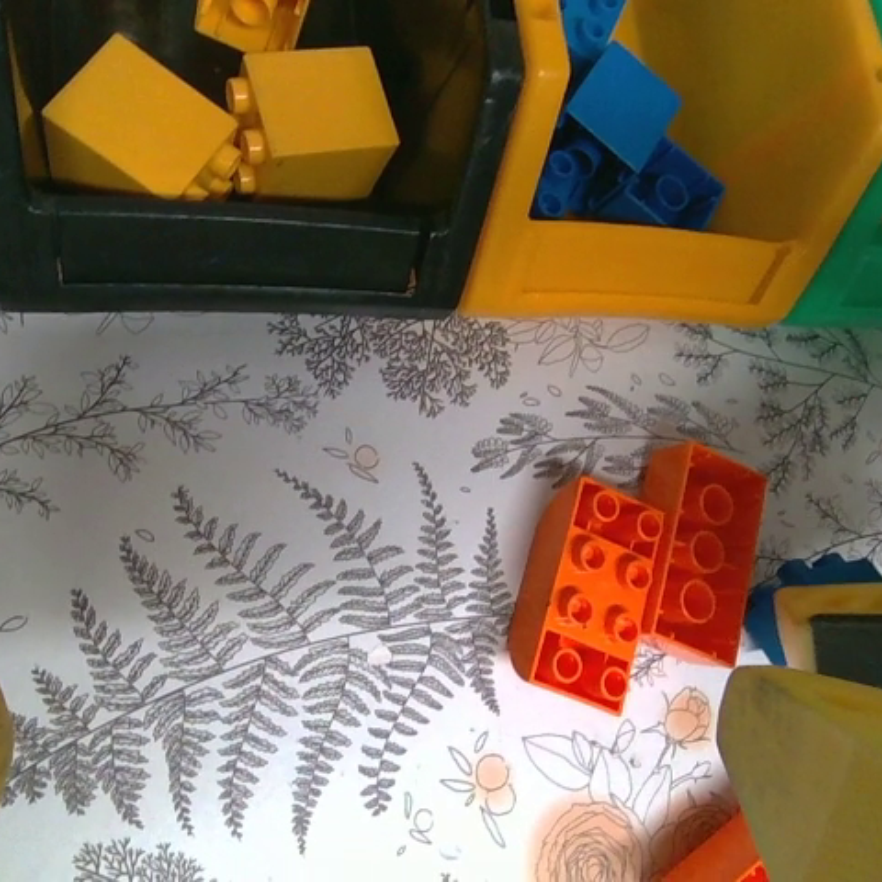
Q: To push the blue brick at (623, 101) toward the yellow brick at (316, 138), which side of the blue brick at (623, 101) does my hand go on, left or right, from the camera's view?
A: Right
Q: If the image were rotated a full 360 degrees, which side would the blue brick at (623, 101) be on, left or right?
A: Right
